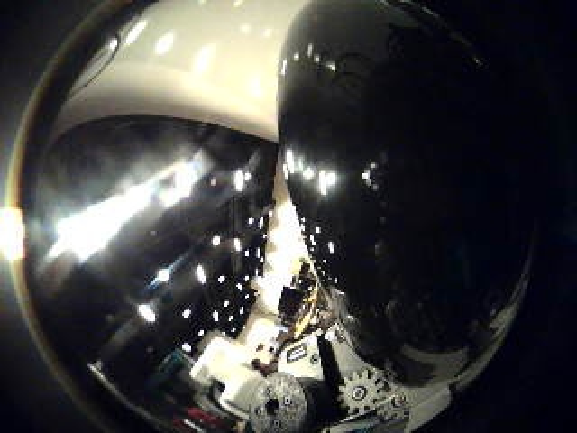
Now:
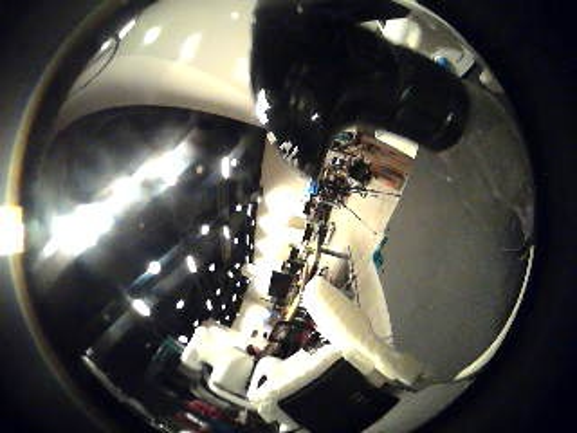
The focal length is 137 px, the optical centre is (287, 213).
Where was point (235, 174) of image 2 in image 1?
[248, 188]
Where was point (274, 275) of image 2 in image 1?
[285, 290]
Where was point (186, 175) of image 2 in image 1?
[199, 187]
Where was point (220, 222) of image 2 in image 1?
[232, 235]
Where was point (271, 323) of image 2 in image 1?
[279, 340]
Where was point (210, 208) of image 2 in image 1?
[222, 220]
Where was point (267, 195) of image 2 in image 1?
[280, 208]
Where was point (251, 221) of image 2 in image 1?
[262, 234]
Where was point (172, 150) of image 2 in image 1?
[184, 161]
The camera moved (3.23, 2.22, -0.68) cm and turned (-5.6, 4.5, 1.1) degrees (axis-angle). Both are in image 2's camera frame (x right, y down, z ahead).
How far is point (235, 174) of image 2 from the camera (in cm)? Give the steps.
Match in image 1: (248, 188)
Lens distortion: small
Without the rotation = (248, 188) rotated by (5.6, -4.5, -1.1) degrees = (234, 174)
Parallax in x = 234 - 235 = -1 px, too small to triangulate
Depth by eye ≈ 429.7 cm
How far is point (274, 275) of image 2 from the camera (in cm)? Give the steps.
Match in image 1: (285, 290)
Lens distortion: too large to triangulate
Depth by eye ≈ 205.1 cm
